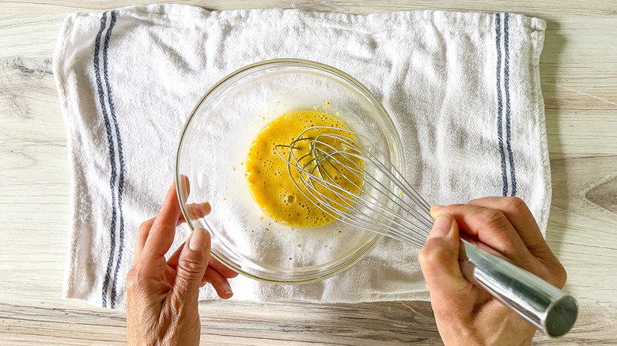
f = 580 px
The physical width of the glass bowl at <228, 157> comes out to 19.9 centimeters.
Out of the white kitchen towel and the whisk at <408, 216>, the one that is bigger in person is the white kitchen towel.
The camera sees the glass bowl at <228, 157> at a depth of 51.3 centimeters.
